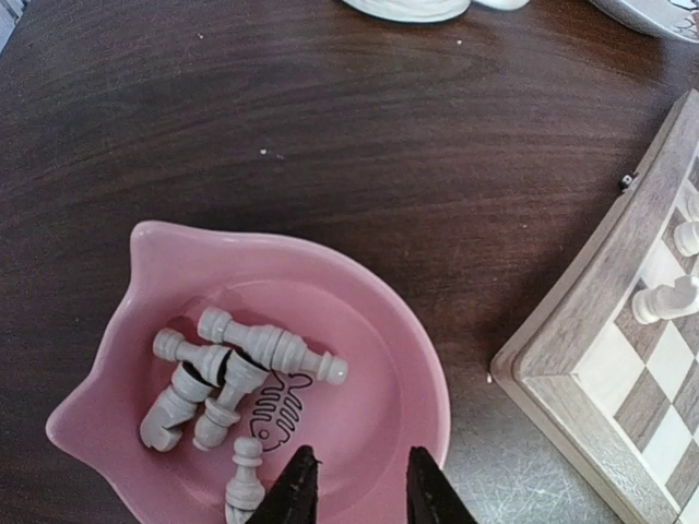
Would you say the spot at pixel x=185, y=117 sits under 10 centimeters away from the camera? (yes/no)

No.

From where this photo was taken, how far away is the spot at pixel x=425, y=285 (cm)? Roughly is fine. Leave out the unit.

16

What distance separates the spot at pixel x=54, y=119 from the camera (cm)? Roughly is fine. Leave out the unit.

17

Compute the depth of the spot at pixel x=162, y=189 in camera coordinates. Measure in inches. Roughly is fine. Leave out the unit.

7

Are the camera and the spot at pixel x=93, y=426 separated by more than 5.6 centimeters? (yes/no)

Yes.

